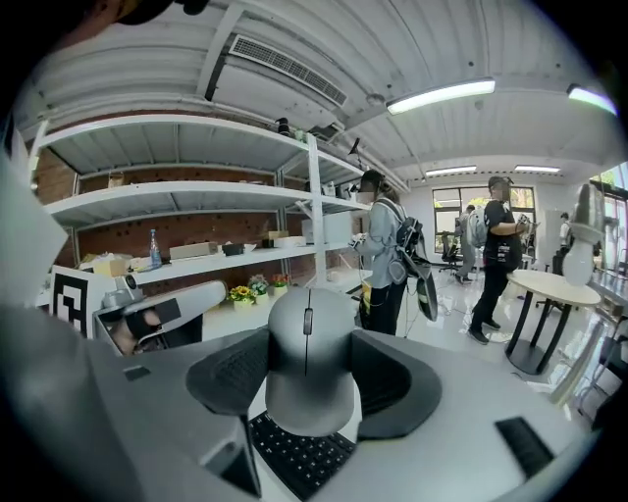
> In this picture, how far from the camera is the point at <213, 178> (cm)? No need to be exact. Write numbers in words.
one hundred seventeen centimetres
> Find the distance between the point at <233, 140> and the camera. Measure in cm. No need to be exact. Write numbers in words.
eighty-five centimetres
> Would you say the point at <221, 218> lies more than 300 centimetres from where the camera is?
no
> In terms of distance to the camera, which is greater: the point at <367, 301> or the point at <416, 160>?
the point at <416, 160>
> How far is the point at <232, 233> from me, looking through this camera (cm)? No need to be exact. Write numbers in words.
one hundred thirty-five centimetres
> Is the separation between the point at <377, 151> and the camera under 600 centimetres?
yes
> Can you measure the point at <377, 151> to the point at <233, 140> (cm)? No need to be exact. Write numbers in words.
three hundred eighteen centimetres
